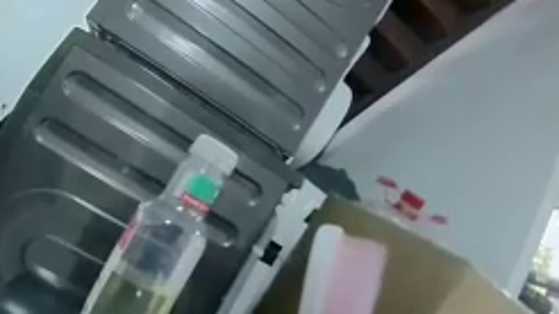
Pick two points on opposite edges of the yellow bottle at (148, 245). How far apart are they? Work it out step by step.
Physical size ≈ 6.4 cm
Edge pixels: (124, 232), (192, 269)
Apparent size = sqrt((192 - 124)^2 + (269 - 232)^2) = 77 px
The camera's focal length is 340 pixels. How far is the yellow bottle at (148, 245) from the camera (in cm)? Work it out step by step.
Distance from the camera = focal length * physical size / apparent size = 340 * 6.4 / 77 = 28.3 cm
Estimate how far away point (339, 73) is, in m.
0.700
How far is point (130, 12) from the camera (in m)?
0.532
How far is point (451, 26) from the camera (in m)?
1.608
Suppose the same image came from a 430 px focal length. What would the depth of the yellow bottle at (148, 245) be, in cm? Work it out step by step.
Distance from the camera = focal length * physical size / apparent size = 430 * 6.4 / 77 = 35.7 cm
